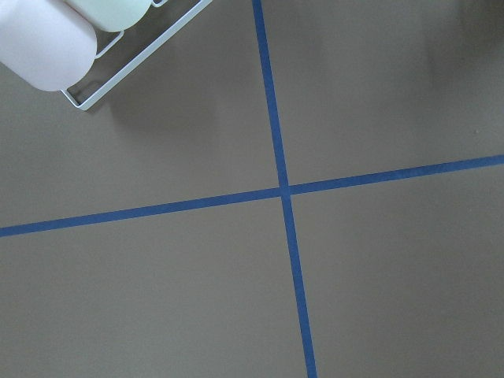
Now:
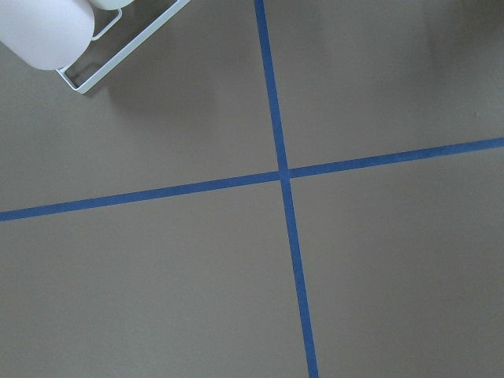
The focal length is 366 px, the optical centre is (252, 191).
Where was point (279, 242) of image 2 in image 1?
[279, 258]
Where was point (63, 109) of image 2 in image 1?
[65, 125]
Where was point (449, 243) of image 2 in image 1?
[449, 260]
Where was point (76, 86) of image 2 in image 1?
[79, 103]
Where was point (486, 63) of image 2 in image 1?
[485, 81]
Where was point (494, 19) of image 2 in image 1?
[493, 37]
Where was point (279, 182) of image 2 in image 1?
[279, 198]
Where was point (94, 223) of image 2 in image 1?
[95, 239]
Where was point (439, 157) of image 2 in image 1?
[439, 175]
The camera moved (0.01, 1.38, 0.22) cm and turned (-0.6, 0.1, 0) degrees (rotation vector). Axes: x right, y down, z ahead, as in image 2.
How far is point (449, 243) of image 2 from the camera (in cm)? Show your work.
In image 1: (449, 260)
Lens distortion: small
With the camera's turn undone = (449, 260) rotated by (0.6, -0.1, 0) degrees = (448, 256)
Shift in y = 256 - 243 = 13 px
Pixels from centre = 256 - 191 = 65 px
Depth = (focal length * move down - pixels from centre * move ahead) / shift = (366 * 1.38 - 65 * 0.22) / 13 = (505.08 - 14.3) / 13 = 490.78 / 13 = 37.8 cm
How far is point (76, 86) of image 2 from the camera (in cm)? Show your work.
In image 1: (79, 103)
Lens distortion: small
With the camera's turn undone = (79, 103) rotated by (0.6, -0.1, 0) degrees = (78, 99)
Shift in y = 99 - 86 = 13 px
Pixels from centre = 99 - 191 = -92 px
Depth = (focal length * move down - pixels from centre * move ahead) / shift = (366 * 1.38 - (-92) * 0.22) / 13 = (505.08 - (-20.24)) / 13 = 525.32 / 13 = 40.4 cm
